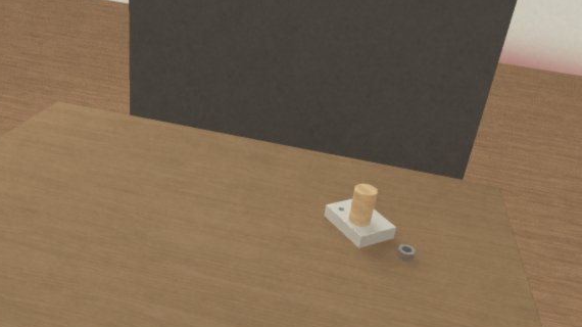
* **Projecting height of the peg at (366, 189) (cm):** 4.6 centimetres
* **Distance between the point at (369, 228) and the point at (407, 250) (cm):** 5.4 centimetres
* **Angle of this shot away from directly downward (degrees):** 62°
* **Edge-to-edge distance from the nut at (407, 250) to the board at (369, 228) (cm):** 2.3 centimetres
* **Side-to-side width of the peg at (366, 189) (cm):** 2.8 centimetres
